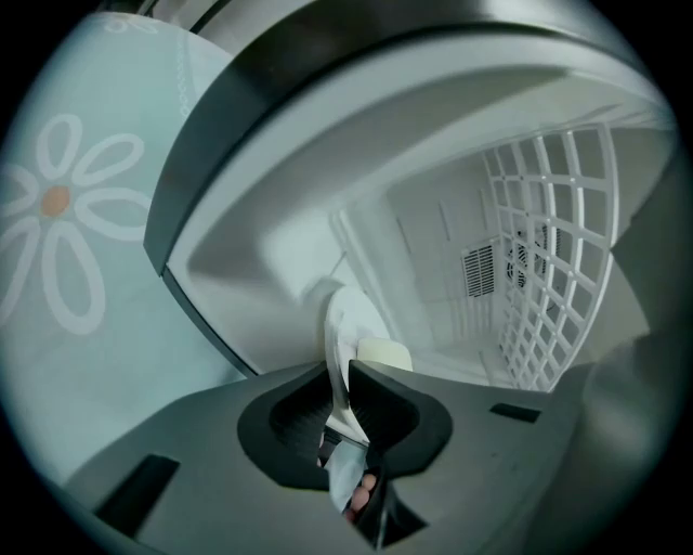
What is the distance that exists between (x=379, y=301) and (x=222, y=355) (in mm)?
227

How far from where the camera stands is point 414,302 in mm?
265

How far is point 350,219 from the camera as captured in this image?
0.709ft

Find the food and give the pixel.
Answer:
[386, 356]

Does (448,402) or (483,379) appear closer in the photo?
(448,402)

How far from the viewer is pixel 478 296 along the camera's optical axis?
0.773ft

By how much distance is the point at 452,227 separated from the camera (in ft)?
0.649

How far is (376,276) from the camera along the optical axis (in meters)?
0.252

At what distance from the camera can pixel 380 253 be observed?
235mm

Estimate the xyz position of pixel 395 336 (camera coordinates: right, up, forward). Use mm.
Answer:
(97, -116, 304)

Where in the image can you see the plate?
(343, 321)

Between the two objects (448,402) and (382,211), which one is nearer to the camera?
(448,402)

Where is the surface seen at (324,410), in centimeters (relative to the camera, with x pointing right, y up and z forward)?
(-1.4, -8.6, 8.8)

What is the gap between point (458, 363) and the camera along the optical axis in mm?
270

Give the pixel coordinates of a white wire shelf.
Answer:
(552, 248)

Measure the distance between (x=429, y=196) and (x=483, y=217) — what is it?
0.085 meters

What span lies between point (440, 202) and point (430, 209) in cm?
1.7

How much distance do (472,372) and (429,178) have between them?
0.341 m

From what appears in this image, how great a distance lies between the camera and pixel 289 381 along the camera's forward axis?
2.90 inches

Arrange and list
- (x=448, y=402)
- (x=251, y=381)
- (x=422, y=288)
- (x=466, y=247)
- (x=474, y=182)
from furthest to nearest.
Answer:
(x=422, y=288)
(x=466, y=247)
(x=474, y=182)
(x=251, y=381)
(x=448, y=402)
